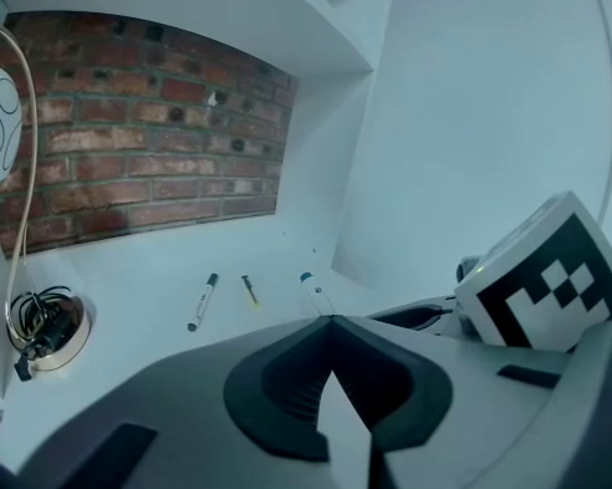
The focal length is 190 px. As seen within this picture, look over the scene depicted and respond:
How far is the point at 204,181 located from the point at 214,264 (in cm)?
22.3

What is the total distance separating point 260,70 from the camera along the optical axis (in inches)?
15.78

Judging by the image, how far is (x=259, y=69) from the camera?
1.299 ft

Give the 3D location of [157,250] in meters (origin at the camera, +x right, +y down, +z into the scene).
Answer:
(-0.337, 0.021, 0.378)

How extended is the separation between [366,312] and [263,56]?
0.641 meters

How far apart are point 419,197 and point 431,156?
0.089 m

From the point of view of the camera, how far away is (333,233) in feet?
1.578

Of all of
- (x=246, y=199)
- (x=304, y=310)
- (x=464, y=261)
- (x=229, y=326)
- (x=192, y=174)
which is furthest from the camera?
(x=246, y=199)

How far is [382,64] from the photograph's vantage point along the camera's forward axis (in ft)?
0.955

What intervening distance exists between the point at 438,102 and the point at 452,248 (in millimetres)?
308

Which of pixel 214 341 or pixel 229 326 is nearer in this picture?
pixel 214 341

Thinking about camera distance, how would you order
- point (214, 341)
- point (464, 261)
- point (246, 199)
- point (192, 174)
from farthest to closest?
1. point (246, 199)
2. point (192, 174)
3. point (214, 341)
4. point (464, 261)

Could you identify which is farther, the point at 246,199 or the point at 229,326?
the point at 246,199

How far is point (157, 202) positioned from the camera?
400 millimetres

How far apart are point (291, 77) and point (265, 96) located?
0.123 meters

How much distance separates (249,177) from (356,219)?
0.354 m

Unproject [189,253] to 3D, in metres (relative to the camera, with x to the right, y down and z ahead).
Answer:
(-0.288, 0.026, 0.438)

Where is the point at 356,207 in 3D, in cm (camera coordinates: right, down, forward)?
(12.3, -9.1, 44.3)

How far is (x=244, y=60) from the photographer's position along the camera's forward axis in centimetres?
35.8

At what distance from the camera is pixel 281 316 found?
345 millimetres

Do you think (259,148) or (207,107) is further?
(259,148)

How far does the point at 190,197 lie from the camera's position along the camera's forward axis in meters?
0.458

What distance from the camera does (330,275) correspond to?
498 millimetres
